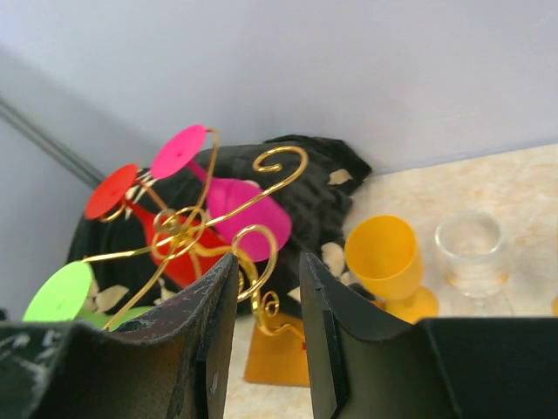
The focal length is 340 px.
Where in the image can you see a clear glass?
(470, 249)

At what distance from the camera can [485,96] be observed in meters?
0.515

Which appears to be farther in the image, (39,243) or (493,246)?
(39,243)

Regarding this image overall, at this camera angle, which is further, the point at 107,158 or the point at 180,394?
the point at 107,158

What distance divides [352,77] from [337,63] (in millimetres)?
33

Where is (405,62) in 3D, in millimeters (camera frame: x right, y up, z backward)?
(189, 223, -505)

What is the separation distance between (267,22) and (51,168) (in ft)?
2.131

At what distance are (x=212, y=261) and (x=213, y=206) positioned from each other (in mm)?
77

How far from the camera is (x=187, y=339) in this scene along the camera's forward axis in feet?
0.199

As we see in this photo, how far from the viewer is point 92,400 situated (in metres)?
0.036

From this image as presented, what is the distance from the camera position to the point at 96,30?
1.903 feet

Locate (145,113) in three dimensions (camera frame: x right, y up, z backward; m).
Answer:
(-0.278, 0.205, -0.707)

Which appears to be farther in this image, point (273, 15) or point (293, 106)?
point (293, 106)

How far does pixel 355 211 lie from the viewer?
0.644m

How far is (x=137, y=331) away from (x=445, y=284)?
0.499 m

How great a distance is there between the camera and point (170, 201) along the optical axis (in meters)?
0.573

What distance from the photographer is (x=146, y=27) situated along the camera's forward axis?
0.556 metres

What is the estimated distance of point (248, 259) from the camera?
38.7 cm
